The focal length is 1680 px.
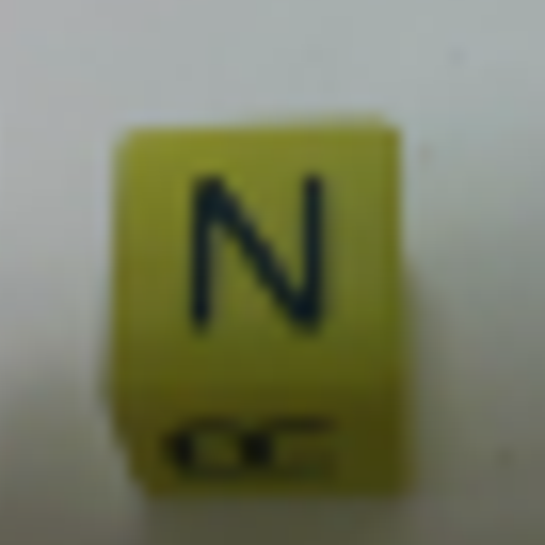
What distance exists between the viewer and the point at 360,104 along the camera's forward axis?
0.242 metres

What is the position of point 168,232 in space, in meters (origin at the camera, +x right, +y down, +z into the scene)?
(-0.012, -0.005, 0.196)

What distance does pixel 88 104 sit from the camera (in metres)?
0.246

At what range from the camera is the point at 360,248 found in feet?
0.632

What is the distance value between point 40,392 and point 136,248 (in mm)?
37

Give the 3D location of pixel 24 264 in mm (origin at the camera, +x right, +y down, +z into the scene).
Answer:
(-34, -1, 234)

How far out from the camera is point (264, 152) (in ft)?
0.656

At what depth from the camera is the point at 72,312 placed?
9.05 inches

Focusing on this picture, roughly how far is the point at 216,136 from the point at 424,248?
0.042 meters

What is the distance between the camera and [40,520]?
216mm

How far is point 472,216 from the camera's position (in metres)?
0.232

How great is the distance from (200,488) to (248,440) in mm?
17

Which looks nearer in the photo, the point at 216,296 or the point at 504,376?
the point at 216,296

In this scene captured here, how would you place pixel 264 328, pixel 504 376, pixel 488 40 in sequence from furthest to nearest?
pixel 488 40 → pixel 504 376 → pixel 264 328

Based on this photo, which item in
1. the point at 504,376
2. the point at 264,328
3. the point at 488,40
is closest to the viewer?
the point at 264,328

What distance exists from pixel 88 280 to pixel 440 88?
0.057 m

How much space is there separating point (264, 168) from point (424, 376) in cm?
4.0

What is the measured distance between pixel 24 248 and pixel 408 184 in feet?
0.177

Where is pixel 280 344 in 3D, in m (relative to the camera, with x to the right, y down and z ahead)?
(0.001, 0.008, 0.188)

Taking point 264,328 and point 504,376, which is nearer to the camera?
point 264,328

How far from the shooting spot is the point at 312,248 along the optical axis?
0.193 m

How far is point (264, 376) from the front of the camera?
0.187 meters
